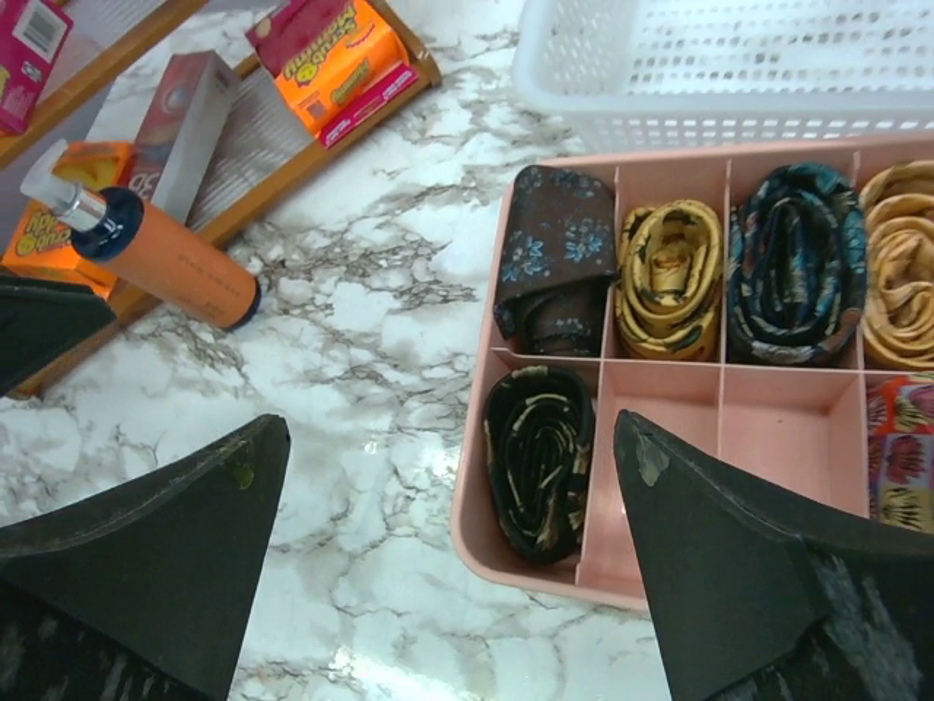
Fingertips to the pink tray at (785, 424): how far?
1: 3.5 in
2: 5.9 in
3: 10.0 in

3

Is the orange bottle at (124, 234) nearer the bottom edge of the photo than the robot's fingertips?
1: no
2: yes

1

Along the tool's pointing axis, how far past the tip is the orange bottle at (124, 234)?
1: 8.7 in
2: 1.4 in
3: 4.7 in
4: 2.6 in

1

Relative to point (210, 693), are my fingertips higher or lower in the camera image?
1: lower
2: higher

2

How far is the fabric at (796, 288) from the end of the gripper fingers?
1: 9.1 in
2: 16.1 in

1

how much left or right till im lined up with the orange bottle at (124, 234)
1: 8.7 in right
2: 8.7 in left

2

